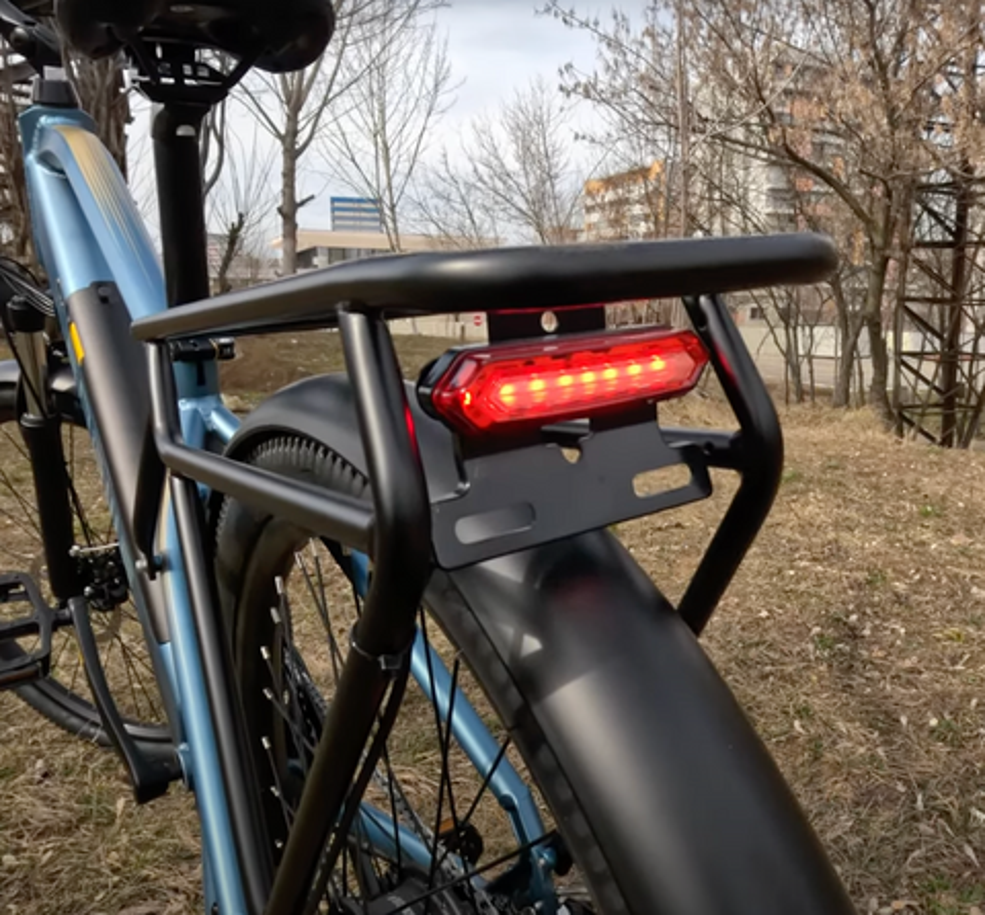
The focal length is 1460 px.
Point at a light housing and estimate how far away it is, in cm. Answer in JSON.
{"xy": [561, 378], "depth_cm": 56.6}
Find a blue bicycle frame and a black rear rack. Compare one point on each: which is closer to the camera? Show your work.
Blue bicycle frame: at (126, 261), depth ≈ 92.5 cm
Black rear rack: at (503, 284), depth ≈ 50.6 cm
Comparison: 50.6 < 92.5
Closer to the camera: black rear rack
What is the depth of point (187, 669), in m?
0.777
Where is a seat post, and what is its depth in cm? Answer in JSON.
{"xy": [181, 200], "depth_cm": 85.9}
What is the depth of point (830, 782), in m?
1.216
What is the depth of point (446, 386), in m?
0.555
